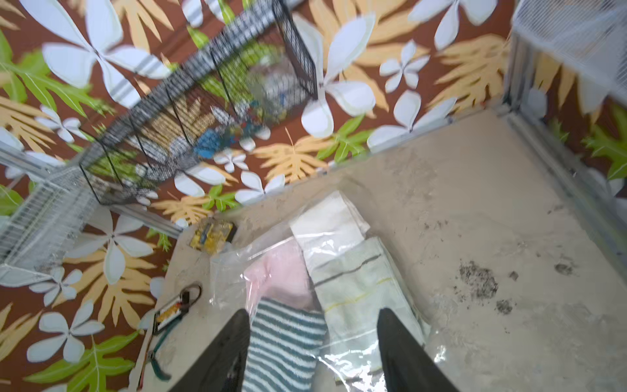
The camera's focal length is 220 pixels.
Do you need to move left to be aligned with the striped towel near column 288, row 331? Yes.
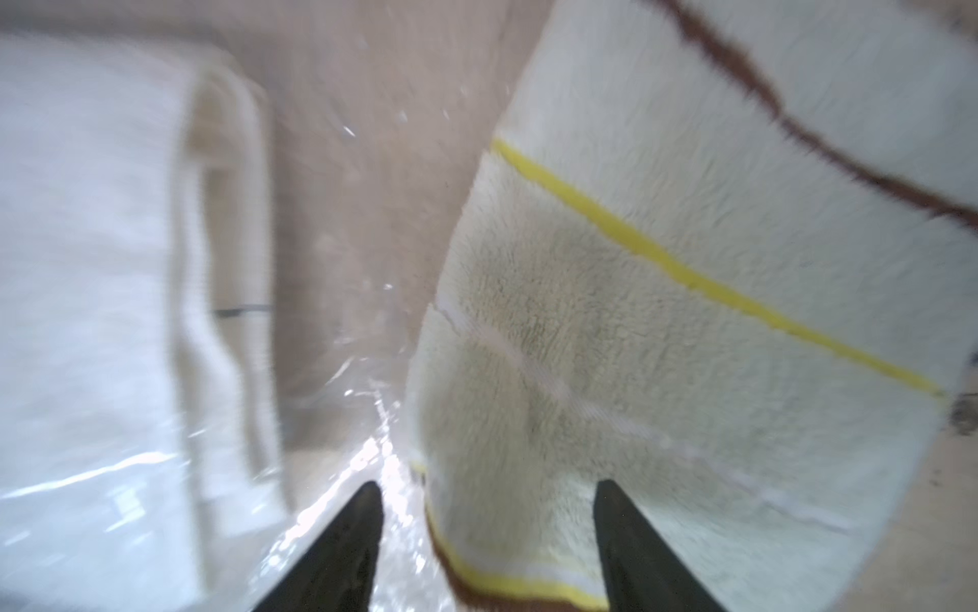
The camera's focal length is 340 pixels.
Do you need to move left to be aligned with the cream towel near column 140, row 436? Yes.
